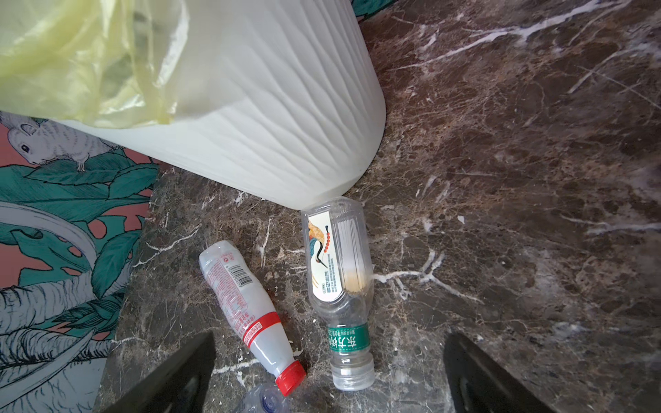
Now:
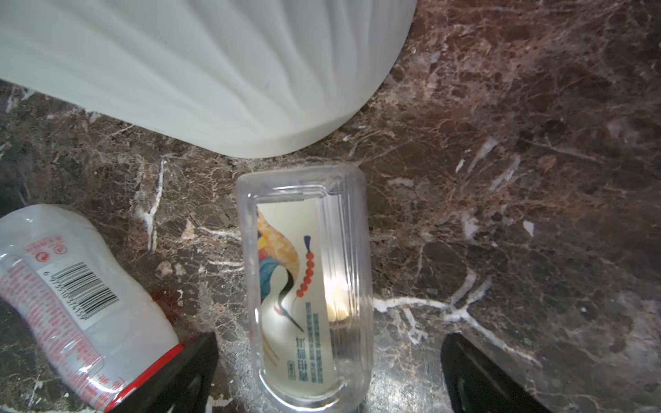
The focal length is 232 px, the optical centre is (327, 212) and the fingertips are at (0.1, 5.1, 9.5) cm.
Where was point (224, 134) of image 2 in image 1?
[296, 195]
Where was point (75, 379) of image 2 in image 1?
[235, 314]
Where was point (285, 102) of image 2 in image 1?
[319, 178]
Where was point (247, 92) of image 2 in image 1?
[303, 176]
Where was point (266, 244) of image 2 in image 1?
[312, 233]
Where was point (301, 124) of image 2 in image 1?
[330, 186]
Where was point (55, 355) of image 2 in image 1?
[228, 302]
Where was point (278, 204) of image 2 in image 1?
[316, 215]
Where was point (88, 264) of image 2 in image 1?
[240, 265]
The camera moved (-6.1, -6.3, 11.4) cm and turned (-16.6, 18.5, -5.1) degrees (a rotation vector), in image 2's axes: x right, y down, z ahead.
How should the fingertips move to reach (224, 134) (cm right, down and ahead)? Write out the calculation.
In image 1: (296, 195)
Lens distortion: small, but non-square pixels can throw off triangulation
Depth ≈ 11.8 cm
Right of the camera ≈ -5.2 cm
Down from the camera ≈ -3.7 cm
Offset = (right, down, depth) - fingertips = (-5.2, -3.7, 11.8) - (0.1, 5.1, 9.5) = (-5.3, -8.8, 2.3) cm
Between the fingers? no
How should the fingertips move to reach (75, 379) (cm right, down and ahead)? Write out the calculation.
In image 1: (235, 314)
Lens distortion: small
Corrected for the turn = (235, 314) rotated by (16.6, -18.5, 5.1) degrees = (137, 240)
Parallax in y = 240 - 379 = -139 px
Pixels from centre = 240 - 212 = 28 px
Depth = (focal length × move down - pixels from centre × move ahead) / parallax = (232 × (-6.3) - 28 × 11.4) / (-139) = (-1461.6 - 319.2) / (-139) = -1780.8 / (-139) = 12.8 cm
Right of the camera ≈ -14.0 cm
Down from the camera ≈ 8.6 cm
Offset = (right, down, depth) - fingertips = (-14.0, 8.6, 12.8) - (0.1, 5.1, 9.5) = (-14.1, 3.5, 3.3) cm
Between the fingers? no
